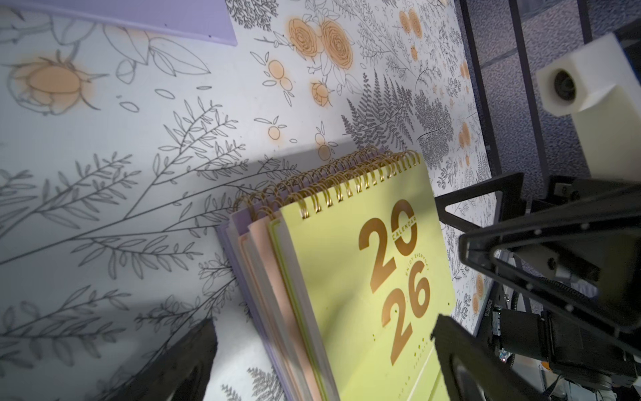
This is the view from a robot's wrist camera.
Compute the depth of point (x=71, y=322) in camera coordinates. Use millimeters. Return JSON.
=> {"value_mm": 78}
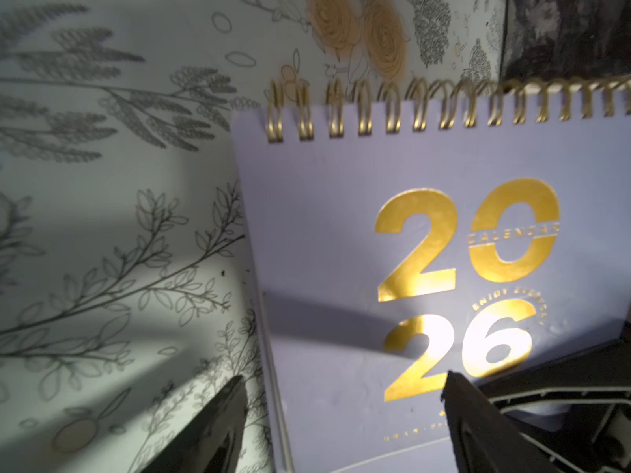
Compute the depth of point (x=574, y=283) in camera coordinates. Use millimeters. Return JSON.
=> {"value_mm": 95}
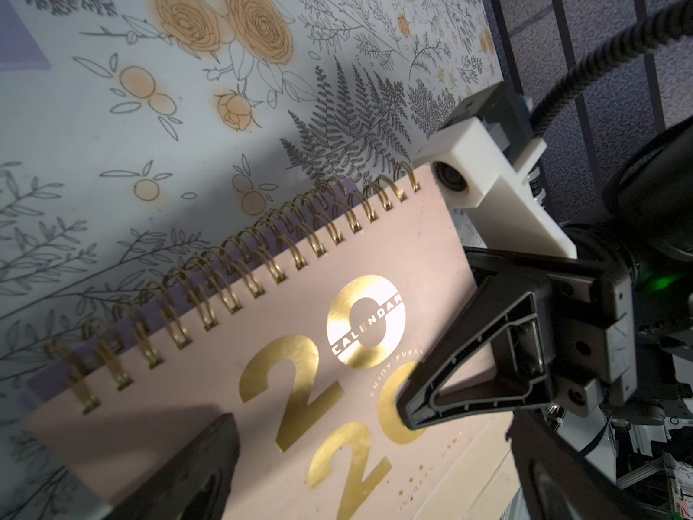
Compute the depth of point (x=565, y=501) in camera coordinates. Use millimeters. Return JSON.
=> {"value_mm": 62}
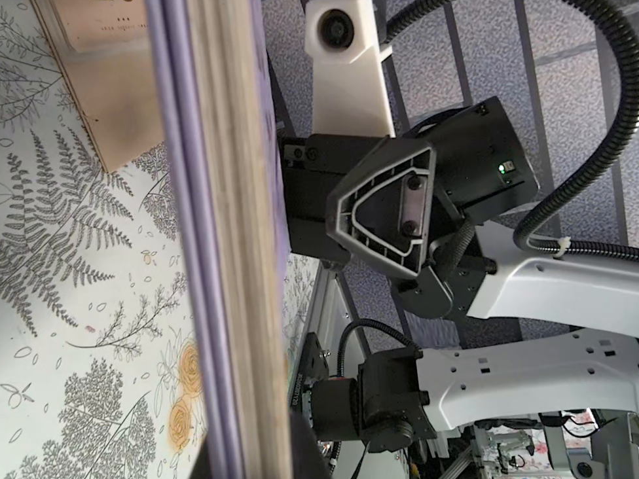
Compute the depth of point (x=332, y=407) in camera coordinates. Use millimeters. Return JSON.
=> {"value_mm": 550}
